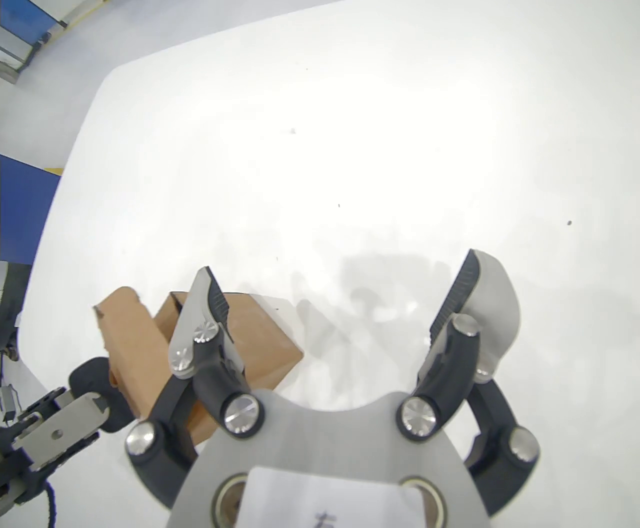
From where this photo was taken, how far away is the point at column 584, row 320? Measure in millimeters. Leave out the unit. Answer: 148
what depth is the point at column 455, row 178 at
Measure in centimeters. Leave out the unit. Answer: 19.2
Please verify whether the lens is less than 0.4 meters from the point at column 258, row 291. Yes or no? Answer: Yes.
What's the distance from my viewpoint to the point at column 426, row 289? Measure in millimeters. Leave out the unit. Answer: 182
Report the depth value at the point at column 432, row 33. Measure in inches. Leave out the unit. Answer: 8.7
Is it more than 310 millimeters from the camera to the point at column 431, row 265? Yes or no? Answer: No.
